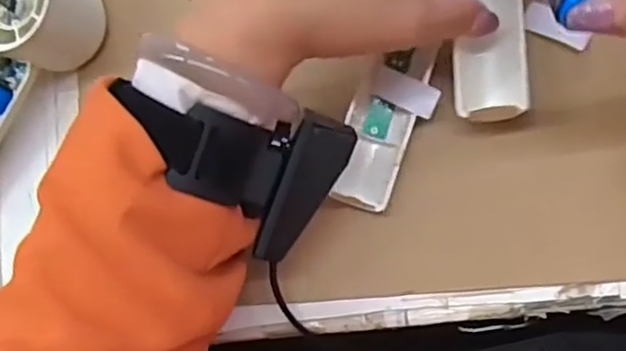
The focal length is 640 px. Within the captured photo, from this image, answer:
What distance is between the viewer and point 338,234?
0.327 metres

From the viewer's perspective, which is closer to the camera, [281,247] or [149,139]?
[149,139]

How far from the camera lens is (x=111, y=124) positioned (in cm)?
25.0

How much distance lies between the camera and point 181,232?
253 mm

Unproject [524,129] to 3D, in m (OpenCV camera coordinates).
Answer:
(0.106, -0.023, 0.314)

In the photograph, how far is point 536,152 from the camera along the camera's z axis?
31.2 centimetres

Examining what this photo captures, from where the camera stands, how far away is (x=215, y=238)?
268mm

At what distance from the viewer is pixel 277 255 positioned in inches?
11.87

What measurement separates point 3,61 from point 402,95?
0.712 ft

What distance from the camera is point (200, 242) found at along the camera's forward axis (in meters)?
0.262

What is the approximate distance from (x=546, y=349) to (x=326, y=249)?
17.1 cm

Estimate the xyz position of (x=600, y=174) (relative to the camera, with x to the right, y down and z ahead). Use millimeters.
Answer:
(141, 0, 306)

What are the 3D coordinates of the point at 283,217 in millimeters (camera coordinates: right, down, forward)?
(-13, 20, 292)

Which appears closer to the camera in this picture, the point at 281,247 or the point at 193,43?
the point at 193,43

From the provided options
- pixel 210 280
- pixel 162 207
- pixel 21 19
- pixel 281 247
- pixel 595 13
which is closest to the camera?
pixel 595 13

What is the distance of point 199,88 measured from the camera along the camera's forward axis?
0.250 metres

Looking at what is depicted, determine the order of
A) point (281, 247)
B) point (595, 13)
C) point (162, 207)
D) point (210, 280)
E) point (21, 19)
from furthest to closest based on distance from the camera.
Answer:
point (21, 19) > point (281, 247) > point (210, 280) > point (162, 207) > point (595, 13)

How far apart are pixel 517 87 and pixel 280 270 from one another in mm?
148

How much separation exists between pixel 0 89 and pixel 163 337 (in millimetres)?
184

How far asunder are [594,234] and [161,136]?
20.9cm

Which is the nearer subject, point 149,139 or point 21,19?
point 149,139

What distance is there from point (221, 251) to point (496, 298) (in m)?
0.141

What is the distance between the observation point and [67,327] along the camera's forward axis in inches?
9.67
